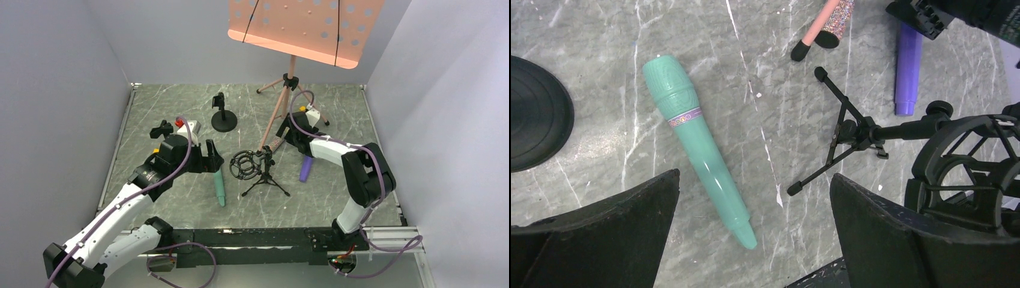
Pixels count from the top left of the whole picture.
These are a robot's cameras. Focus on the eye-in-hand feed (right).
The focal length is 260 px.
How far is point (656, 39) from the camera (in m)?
0.296
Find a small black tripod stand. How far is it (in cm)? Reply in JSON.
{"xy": [853, 132], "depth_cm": 30.0}
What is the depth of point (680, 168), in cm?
30.0
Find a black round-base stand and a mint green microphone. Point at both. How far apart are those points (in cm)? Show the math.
Black round-base stand: at (535, 114), depth ≈ 23.8 cm
Mint green microphone: at (698, 144), depth ≈ 27.5 cm
Gap across the image ≈ 14.6 cm
Depth gap = 27.5 − 23.8 = 3.7 cm
Distance = √(gap across the image² + depth gap²) = √(14.6² + 3.7²) = 15.1 cm
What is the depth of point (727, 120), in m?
0.324
